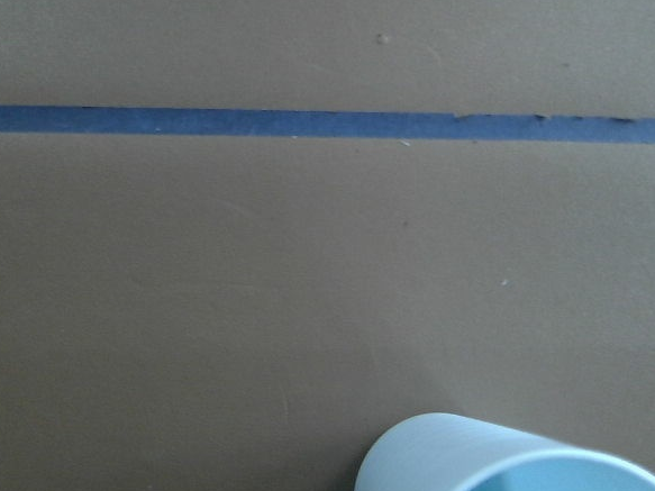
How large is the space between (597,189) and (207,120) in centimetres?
14.6

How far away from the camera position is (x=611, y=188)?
0.642 ft

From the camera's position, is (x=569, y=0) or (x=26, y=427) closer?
(x=26, y=427)

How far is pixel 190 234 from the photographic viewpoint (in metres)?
0.18

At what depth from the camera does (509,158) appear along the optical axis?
194 millimetres

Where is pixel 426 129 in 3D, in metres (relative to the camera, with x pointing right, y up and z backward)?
(0.036, 0.043, -0.193)

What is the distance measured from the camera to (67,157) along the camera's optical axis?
185 mm

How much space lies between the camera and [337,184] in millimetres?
190

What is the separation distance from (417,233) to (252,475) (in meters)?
0.10

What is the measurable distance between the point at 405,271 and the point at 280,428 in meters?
0.07

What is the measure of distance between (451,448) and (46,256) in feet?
0.49

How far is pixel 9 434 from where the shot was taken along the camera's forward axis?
0.18 m

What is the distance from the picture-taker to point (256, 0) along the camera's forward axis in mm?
194

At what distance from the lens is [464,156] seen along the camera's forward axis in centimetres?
19.3

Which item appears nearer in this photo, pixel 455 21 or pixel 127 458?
pixel 127 458

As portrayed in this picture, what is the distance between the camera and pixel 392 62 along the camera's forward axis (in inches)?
7.68

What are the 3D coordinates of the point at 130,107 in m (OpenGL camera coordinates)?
(-0.071, 0.050, -0.188)

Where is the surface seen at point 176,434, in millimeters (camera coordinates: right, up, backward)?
(-52, -65, -179)

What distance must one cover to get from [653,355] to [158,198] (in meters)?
0.19

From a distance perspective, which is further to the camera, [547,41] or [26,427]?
[547,41]

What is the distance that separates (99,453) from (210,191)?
9.7 cm
